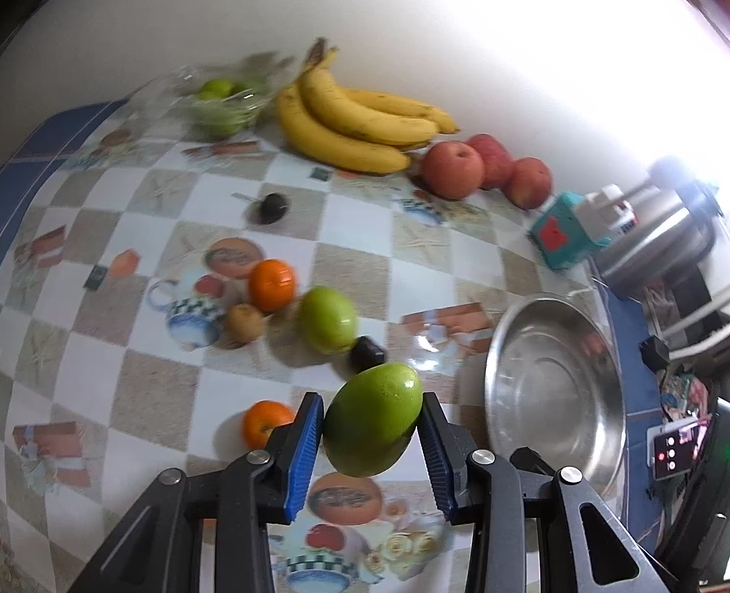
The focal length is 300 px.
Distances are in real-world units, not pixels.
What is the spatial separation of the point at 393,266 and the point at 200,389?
0.604ft

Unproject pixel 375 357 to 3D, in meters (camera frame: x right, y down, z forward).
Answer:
(0.007, 0.041, 0.201)

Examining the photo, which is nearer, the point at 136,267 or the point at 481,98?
the point at 136,267

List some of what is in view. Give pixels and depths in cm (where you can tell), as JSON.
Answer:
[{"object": "steel basin", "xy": [555, 387], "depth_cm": 25.7}, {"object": "metal kettle", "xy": [656, 240]}, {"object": "teal box", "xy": [560, 238], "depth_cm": 31.6}, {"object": "green mango", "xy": [372, 419], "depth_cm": 9.7}, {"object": "kiwi", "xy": [244, 322], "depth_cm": 18.5}]

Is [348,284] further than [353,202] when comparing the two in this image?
No

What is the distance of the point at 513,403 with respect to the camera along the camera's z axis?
0.234m

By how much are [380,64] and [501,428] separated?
0.443 m

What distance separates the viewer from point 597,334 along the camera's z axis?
27.1cm

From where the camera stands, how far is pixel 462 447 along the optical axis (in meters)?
0.076

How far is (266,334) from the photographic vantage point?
20.6 cm

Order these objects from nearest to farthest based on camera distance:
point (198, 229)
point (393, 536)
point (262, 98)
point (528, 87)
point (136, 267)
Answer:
point (393, 536) < point (136, 267) < point (198, 229) < point (262, 98) < point (528, 87)

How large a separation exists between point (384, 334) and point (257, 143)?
0.259 metres

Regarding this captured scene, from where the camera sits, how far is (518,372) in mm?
251

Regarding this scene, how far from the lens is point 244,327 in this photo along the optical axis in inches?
7.27

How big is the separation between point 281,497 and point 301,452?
1.7 cm

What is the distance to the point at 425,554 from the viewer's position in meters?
0.155

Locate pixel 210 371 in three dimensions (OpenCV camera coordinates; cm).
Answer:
(-10.6, 4.9, 18.2)

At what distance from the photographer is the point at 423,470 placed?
18.8 centimetres
